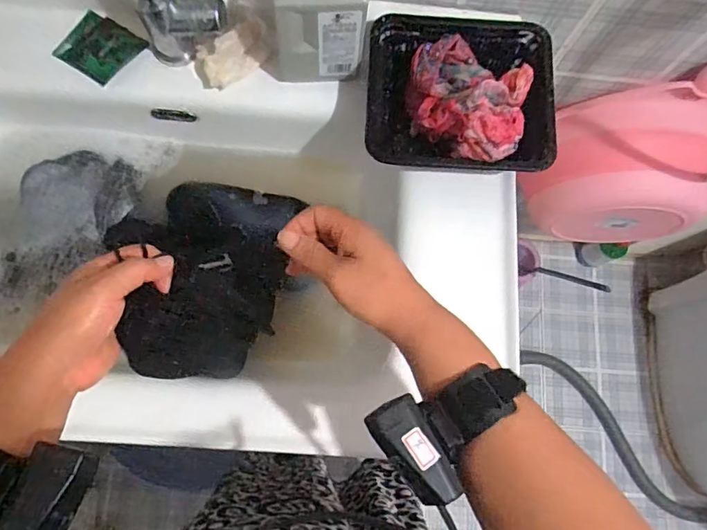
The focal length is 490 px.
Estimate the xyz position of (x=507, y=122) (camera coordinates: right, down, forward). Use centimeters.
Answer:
(14.8, -13.6, 47.4)

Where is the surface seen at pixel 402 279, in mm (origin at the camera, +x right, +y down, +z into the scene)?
(34, 10, 347)

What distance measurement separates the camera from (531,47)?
544 millimetres

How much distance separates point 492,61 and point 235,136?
32.2cm

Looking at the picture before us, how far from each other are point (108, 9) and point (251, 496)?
593mm

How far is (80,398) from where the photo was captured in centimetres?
44.8

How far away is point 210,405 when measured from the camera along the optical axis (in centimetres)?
49.0

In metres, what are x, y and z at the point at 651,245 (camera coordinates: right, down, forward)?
(0.781, -0.052, 1.294)

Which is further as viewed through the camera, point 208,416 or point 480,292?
point 480,292

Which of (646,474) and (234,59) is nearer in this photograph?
(234,59)

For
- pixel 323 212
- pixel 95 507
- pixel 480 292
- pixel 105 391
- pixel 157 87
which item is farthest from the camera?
pixel 95 507

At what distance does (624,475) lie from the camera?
124.3 cm

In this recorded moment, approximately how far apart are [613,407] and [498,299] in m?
1.015

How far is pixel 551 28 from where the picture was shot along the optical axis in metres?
0.594

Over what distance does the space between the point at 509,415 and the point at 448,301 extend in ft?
0.789

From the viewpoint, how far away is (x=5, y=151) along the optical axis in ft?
1.925

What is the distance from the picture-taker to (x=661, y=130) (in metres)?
0.715

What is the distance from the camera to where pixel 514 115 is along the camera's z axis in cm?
49.5

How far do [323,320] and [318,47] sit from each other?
0.309 m

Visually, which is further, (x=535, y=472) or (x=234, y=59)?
(x=234, y=59)

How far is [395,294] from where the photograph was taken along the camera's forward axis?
34.2 centimetres

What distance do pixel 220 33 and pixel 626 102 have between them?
563 millimetres

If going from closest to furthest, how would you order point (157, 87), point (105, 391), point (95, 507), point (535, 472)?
point (535, 472)
point (105, 391)
point (157, 87)
point (95, 507)
